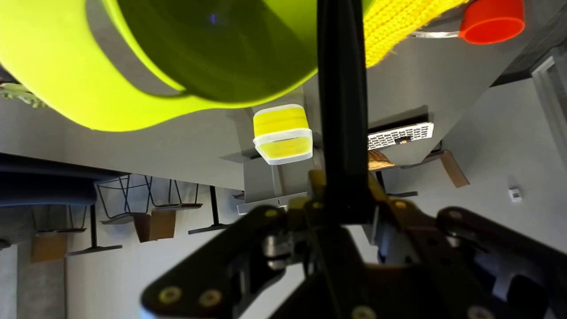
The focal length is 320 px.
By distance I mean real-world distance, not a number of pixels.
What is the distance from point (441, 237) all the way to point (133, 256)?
388.6 centimetres

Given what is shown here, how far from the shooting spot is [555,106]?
2.83 metres

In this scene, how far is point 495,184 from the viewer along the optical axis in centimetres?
288.6

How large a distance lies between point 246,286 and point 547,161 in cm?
357.4

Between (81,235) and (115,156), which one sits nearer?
(115,156)

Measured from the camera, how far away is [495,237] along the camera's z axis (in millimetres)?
108

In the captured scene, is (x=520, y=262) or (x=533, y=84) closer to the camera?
(x=520, y=262)

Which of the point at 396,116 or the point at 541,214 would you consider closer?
the point at 396,116

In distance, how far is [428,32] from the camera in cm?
42.4

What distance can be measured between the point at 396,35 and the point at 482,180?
3.02 metres

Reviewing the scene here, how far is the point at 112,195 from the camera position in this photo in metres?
3.45

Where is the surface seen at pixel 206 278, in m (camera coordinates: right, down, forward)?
(-0.021, 0.032, 0.088)

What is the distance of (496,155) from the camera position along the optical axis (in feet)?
9.63

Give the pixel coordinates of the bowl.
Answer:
(67, 93)

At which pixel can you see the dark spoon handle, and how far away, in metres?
(341, 89), 0.124 metres

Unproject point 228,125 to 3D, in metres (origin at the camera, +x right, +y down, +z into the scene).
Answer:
(-0.109, -0.068, 0.640)

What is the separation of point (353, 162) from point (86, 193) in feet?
6.96

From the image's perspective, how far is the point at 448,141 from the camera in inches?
119.90

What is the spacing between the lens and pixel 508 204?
9.294ft
